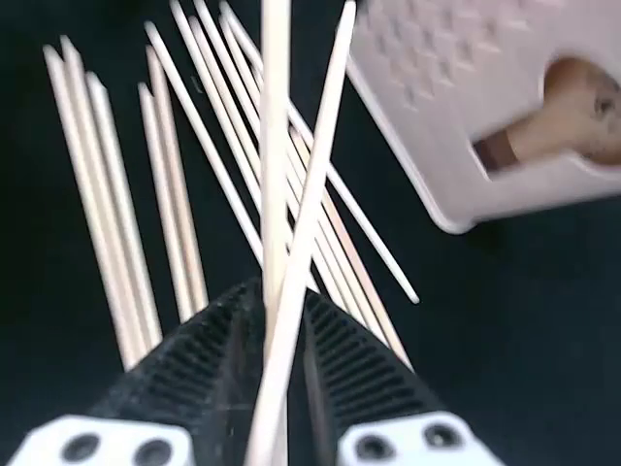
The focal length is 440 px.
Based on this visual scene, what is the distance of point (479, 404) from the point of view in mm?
266

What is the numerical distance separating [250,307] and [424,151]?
0.590ft

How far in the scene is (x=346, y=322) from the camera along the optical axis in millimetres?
110

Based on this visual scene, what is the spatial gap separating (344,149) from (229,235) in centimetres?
8.4

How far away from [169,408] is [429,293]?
20.6 centimetres

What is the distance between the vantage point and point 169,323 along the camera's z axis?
215 millimetres

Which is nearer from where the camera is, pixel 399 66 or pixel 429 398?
pixel 429 398

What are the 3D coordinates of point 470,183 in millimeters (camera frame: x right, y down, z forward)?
(92, -25, 246)

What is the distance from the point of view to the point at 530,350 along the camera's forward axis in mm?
282

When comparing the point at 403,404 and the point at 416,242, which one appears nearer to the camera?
the point at 403,404

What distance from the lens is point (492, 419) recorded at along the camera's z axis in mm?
267

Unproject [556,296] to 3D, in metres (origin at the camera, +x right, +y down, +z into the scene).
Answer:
(0.167, 0.046, 0.295)

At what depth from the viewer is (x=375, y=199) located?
25.9cm

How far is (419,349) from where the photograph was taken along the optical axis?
0.256 meters

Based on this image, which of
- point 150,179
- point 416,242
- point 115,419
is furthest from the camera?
point 416,242

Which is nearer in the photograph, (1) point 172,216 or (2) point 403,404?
(2) point 403,404

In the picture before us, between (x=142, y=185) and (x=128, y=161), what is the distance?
0.014 meters

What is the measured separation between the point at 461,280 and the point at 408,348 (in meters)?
0.055

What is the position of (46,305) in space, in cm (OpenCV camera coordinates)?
(-11.7, 3.5, 20.0)

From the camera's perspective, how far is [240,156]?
0.772ft

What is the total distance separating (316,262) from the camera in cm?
24.1

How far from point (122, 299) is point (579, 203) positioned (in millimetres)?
302

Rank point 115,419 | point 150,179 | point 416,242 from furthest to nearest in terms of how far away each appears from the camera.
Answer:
point 416,242
point 150,179
point 115,419
